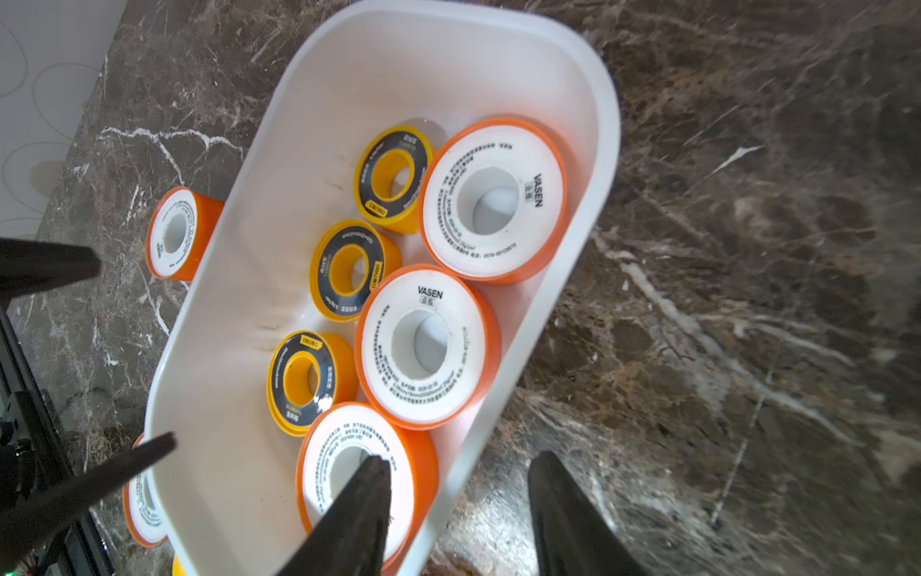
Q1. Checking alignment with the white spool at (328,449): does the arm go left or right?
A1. left

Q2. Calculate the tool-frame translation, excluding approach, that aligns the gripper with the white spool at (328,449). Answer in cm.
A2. left 7 cm, down 6 cm

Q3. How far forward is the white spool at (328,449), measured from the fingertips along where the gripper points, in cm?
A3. around 5 cm

